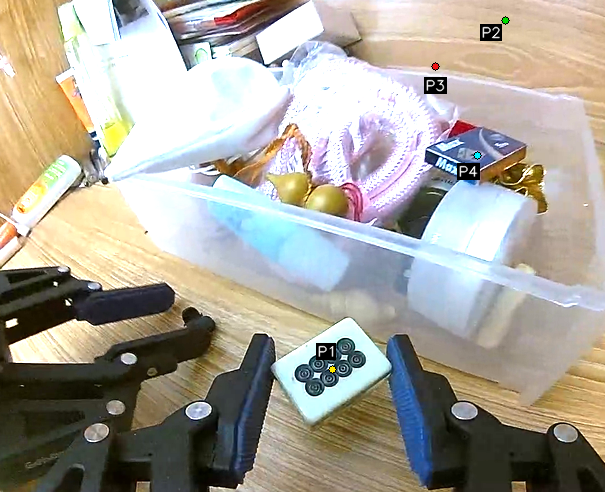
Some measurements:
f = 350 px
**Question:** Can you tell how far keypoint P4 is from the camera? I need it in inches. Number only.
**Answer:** 4.9

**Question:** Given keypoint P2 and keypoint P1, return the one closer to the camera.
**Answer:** keypoint P1

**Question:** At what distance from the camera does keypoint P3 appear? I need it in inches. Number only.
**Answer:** 11.4

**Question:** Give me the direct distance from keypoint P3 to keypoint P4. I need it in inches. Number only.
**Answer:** 8.8

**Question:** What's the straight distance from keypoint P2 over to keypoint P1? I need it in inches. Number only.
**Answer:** 12.4

